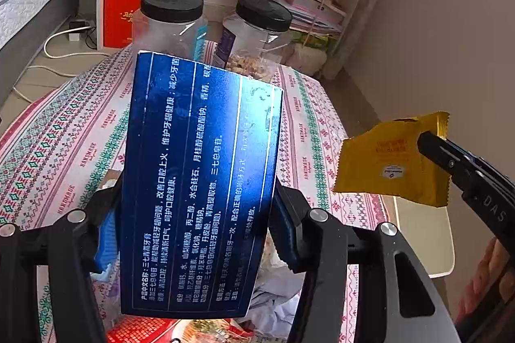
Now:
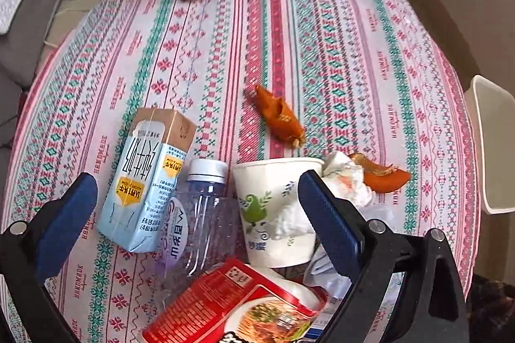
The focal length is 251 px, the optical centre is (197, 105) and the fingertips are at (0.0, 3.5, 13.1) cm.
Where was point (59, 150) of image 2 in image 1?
[28, 186]
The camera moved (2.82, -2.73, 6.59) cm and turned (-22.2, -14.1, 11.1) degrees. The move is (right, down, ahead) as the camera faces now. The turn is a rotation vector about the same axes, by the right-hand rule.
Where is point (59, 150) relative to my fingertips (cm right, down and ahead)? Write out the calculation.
Same point in image 1: (28, 186)
Lens distortion: too large to triangulate
Depth ≈ 25.1 cm
Right of the camera ≈ -15.8 cm
Down from the camera ≈ 5.1 cm
From the fingertips = (right, down, depth) - fingertips = (-15.8, 5.1, 25.1) - (0.0, 3.5, 13.1) = (-15.8, 1.6, 12.0) cm
Between the fingers? no
